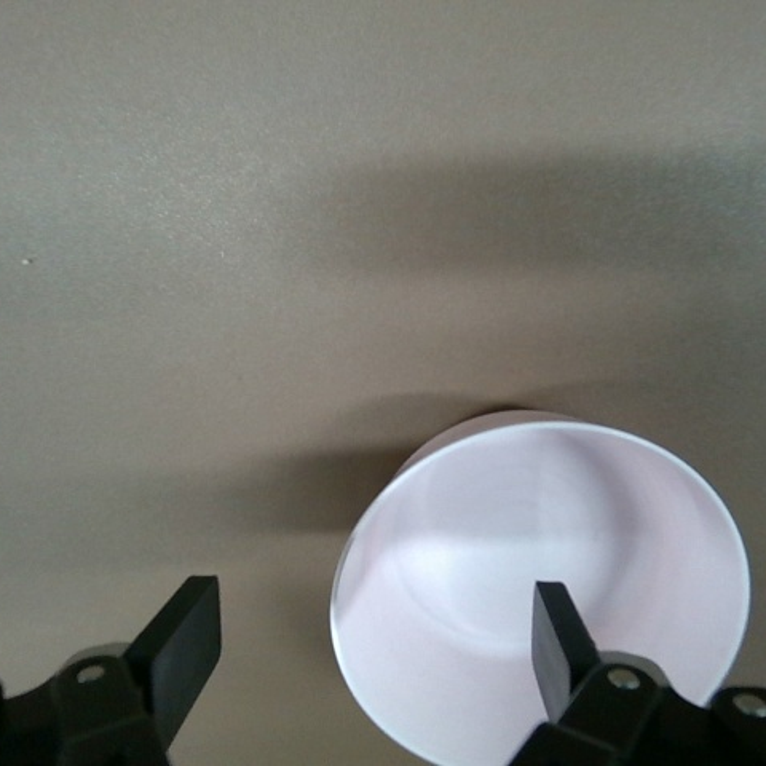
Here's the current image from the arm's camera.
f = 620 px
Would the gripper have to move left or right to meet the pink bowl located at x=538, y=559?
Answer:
Right.
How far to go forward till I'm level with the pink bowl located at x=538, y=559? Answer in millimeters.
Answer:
49 mm.
